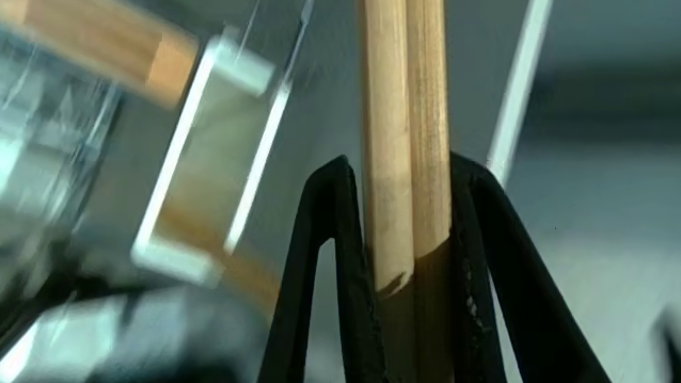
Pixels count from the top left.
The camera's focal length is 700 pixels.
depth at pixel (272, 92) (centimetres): 56.7
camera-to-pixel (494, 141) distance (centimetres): 38.6
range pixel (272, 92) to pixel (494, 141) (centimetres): 23.5
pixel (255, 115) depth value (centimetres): 56.6
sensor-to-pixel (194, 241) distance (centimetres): 53.0
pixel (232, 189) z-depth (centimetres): 55.2
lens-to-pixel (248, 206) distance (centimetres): 55.3
